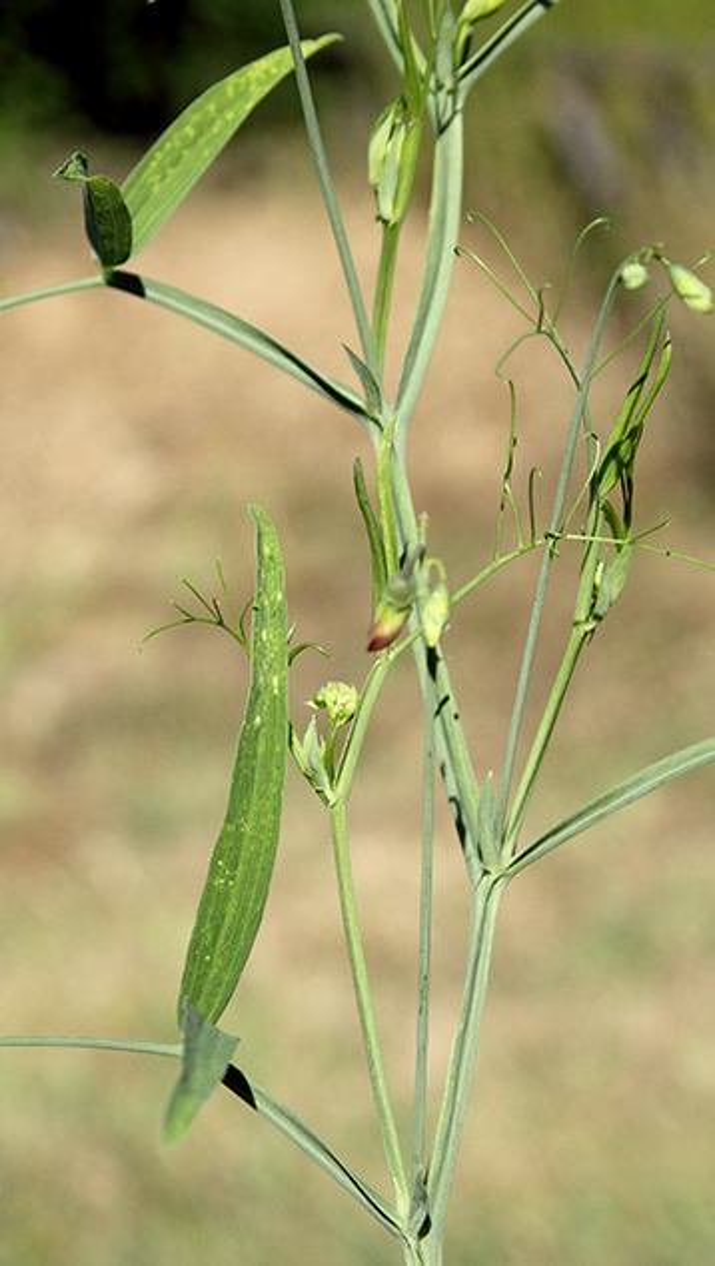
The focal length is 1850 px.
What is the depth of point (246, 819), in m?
0.23
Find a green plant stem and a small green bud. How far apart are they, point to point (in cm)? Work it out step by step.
Green plant stem: pixel (550, 558), depth ≈ 23.6 cm
Small green bud: pixel (388, 158), depth ≈ 23.3 cm
Difference in the image plane ≈ 5.5 cm
Depth difference = 23.6 - 23.3 = 0.3 cm
Straight-line distance = sqrt(difference in the image plane^2 + depth difference^2) = sqrt(5.5^2 + 0.3^2) = 5.5 cm
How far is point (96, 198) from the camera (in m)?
0.23
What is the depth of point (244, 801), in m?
0.23
